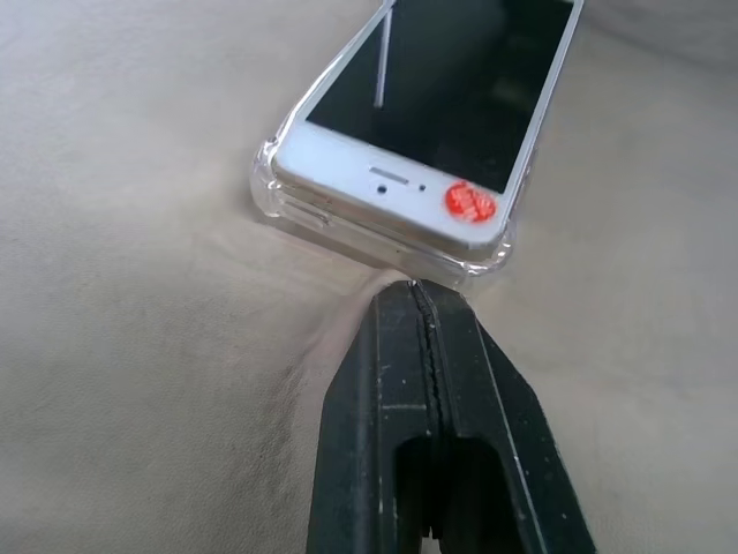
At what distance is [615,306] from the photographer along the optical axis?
0.361 ft

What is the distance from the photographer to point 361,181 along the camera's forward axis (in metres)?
0.10

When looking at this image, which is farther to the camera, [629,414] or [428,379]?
[629,414]

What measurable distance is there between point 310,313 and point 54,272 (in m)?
0.06

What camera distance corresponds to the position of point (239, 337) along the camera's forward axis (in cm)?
9.8

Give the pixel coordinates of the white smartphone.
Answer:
[444, 104]

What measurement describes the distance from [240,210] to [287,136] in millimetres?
22

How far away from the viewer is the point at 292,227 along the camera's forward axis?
0.12 metres

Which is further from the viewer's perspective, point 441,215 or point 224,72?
point 224,72

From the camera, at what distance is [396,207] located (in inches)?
4.03

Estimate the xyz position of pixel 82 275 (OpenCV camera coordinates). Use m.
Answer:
(-0.064, -0.001, 0.101)

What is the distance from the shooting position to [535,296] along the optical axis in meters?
0.12

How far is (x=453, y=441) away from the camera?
0.06 m

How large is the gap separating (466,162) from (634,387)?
67mm

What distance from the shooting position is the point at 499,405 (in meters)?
0.06

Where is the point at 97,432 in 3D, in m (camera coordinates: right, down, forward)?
(-0.052, 0.029, 0.086)

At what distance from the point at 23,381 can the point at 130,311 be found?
2.4cm

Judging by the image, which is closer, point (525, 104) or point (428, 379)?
point (428, 379)
